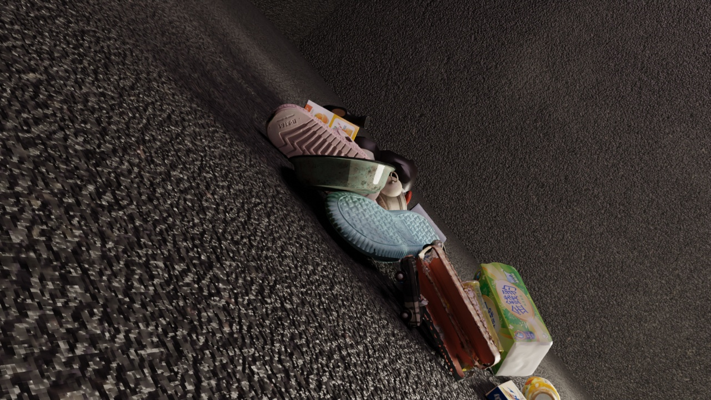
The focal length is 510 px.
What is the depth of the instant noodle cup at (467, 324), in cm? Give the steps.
Opposite edges: (456, 276), (492, 365)
True size across the view ≈ 14.3 cm
Size in pixels = √((492 - 456)² + (365 - 276)²) = 96 px
Depth = focal length · true size / size in pixels = 510 · 14.3 / 96 = 76.0 cm
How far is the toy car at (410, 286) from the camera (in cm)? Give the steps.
Opposite edges: (405, 256), (415, 326)
True size across the view ≈ 9.6 cm
Size in pixels = √((415 - 405)² + (326 - 256)²) = 71 px
Depth = focal length · true size / size in pixels = 510 · 9.6 / 71 = 69.0 cm
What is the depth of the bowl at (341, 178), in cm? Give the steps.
Opposite edges: (289, 158), (393, 171)
True size across the view ≈ 15.3 cm
Size in pixels = √((393 - 289)² + (171 - 158)²) = 105 px
Depth = focal length · true size / size in pixels = 510 · 15.3 / 105 = 74.3 cm
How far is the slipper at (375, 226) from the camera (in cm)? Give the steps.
Opposite edges: (325, 202), (439, 239)
True size across the view ≈ 18.5 cm
Size in pixels = √((439 - 325)² + (239 - 202)²) = 120 px
Depth = focal length · true size / size in pixels = 510 · 18.5 / 120 = 78.6 cm
